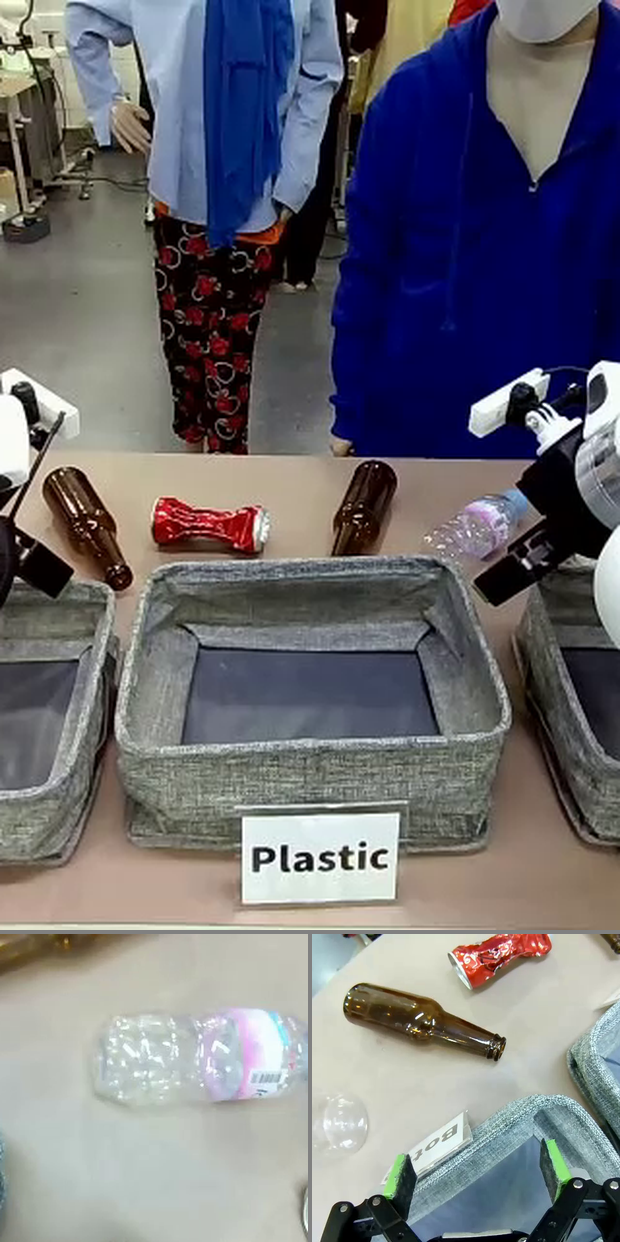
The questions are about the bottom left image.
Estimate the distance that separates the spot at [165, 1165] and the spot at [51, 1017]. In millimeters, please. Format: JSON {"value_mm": 117}
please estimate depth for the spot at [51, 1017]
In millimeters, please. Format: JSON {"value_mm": 278}
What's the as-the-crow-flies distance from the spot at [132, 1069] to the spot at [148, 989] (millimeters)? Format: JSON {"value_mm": 71}
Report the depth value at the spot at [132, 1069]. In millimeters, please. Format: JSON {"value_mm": 263}
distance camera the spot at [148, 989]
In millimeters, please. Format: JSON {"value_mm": 304}
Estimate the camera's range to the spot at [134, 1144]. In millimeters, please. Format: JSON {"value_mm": 272}
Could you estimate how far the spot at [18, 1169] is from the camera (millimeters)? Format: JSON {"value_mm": 247}
